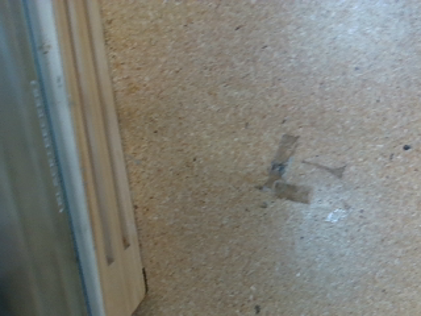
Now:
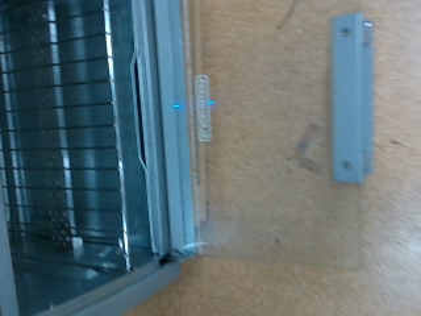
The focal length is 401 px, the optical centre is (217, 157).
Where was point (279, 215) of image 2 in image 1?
[256, 270]
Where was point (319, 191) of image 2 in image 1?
[309, 228]
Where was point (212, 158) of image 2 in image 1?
[143, 202]
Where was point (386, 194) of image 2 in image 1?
[404, 219]
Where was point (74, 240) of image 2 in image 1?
out of view
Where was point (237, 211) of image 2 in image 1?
[192, 274]
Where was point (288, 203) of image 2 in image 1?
[268, 251]
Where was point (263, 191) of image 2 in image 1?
[228, 240]
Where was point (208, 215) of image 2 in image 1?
[148, 287]
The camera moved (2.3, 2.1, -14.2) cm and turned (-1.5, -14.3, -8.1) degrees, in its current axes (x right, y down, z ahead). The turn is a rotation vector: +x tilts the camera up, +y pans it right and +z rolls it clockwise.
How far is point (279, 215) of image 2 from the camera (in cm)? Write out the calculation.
Match in image 1: (256, 270)
Lens distortion: small
Corrected for the turn = (256, 270) rotated by (1.5, 14.3, 8.1) degrees = (344, 276)
Shift in x = 344 − 279 = 65 px
Pixels from centre = 344 − 217 = 127 px
Depth = (focal length × move right − pixels from centre × move ahead) ÷ shift = (401 × 2.3 − 127 × (-14.2)) ÷ 65 = (922.3 − (-1803.4)) ÷ 65 = 2725.7 ÷ 65 = 41.9 cm
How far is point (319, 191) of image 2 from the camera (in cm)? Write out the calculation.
Match in image 1: (309, 228)
Lens distortion: small
Corrected for the turn = (309, 228) rotated by (1.5, 14.3, 8.1) degrees = (410, 244)
Shift in x = 410 − 319 = 91 px
Pixels from centre = 410 − 217 = 193 px
Depth = (focal length × move right − pixels from centre × move ahead) ÷ shift = (401 × 2.3 − 193 × (-14.2)) ÷ 91 = (922.3 − (-2740.6)) ÷ 91 = 3662.9 ÷ 91 = 40.3 cm
